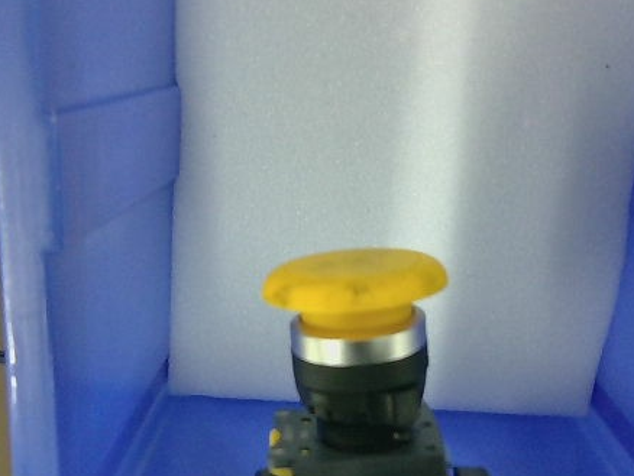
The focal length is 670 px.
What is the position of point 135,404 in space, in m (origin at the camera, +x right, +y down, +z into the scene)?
(-0.063, 0.057, 0.230)

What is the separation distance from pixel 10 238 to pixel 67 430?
5.3 cm

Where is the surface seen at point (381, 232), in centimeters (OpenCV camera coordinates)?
(2.5, -0.2, 26.0)

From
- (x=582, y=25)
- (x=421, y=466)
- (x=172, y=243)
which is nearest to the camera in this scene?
(x=421, y=466)

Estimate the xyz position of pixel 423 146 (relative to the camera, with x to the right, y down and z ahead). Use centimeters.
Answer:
(4.0, -3.4, 25.1)

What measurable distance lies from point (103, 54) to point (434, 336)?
164 mm

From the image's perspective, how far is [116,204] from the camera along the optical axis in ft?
0.62

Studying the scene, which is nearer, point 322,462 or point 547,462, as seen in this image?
point 322,462

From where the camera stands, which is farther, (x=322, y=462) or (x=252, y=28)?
(x=252, y=28)

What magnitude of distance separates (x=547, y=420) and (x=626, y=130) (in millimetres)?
119

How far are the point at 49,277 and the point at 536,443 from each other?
0.20m

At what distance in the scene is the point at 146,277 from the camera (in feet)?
0.76

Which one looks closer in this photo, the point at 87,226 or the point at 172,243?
the point at 87,226

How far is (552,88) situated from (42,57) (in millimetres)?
176

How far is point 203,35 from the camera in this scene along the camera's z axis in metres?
0.24

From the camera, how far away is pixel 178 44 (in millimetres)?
244

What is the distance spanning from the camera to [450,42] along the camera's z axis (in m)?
0.24

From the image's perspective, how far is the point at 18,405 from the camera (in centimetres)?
15.8

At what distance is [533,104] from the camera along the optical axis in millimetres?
246

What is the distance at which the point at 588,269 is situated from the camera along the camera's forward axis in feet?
0.86

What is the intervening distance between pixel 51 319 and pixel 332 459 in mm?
72

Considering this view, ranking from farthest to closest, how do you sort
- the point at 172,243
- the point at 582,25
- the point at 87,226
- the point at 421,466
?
the point at 172,243
the point at 582,25
the point at 87,226
the point at 421,466

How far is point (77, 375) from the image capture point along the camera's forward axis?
173 mm
